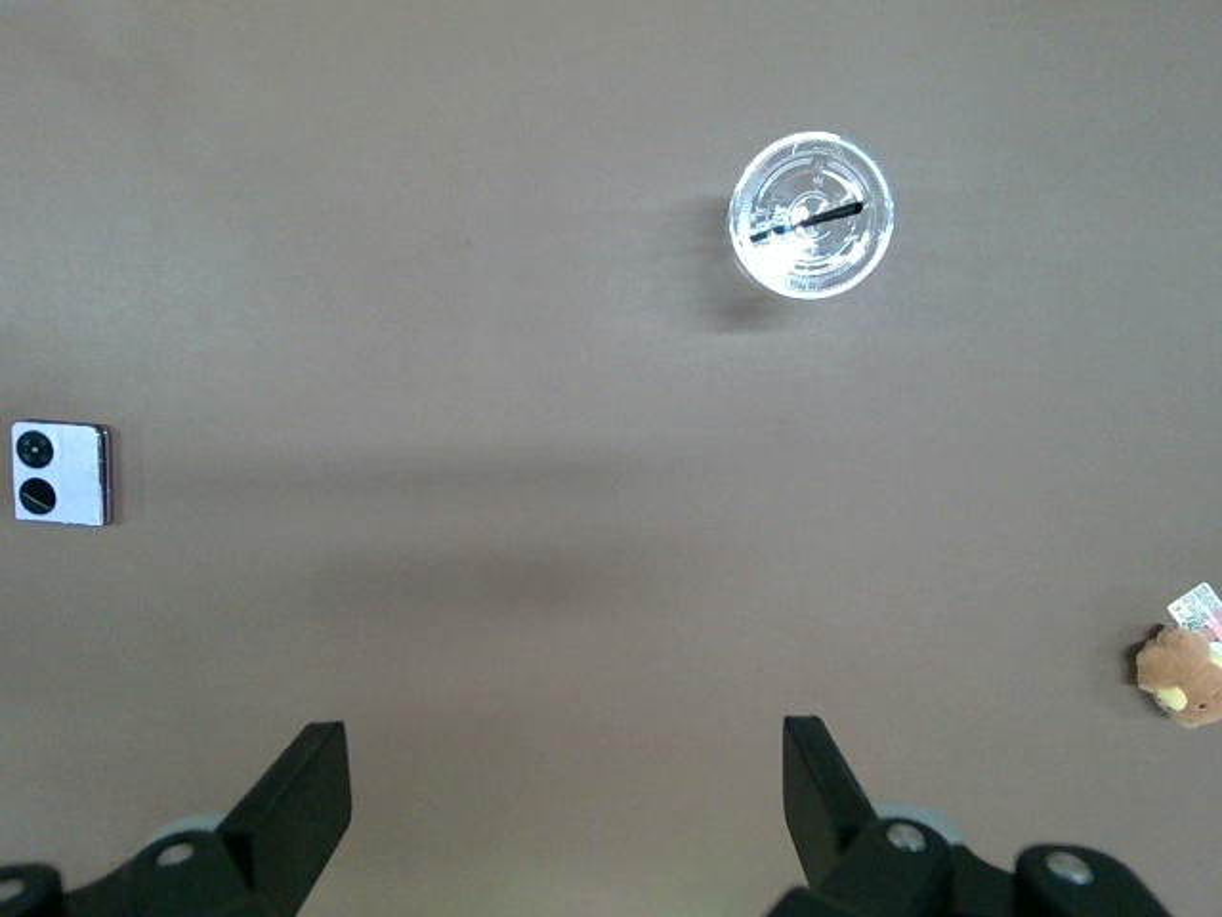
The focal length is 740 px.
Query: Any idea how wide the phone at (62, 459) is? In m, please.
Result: Looks like 0.08 m.
